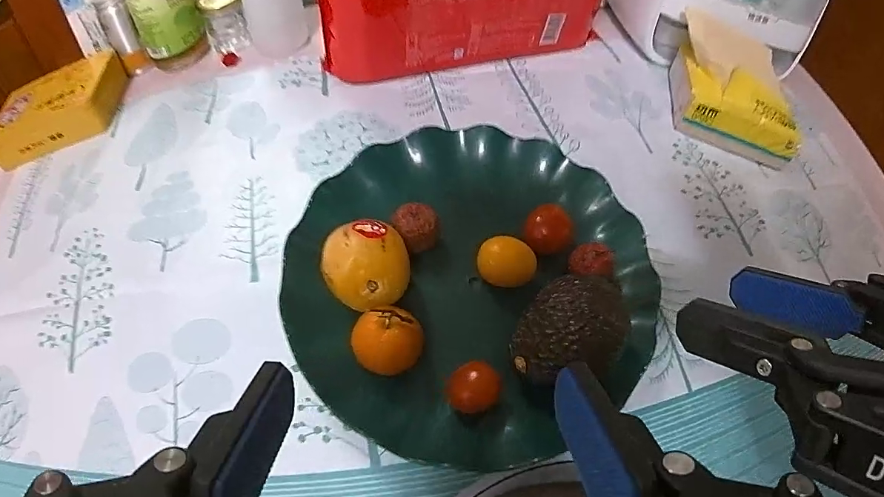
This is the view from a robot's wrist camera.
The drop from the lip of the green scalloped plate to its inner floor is 1.9 centimetres.
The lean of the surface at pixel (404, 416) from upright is 62°.
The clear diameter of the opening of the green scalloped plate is 22.6 centimetres.
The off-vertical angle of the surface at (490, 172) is 69°.
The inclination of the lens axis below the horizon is 59°.
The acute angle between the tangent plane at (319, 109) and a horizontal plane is 0°.
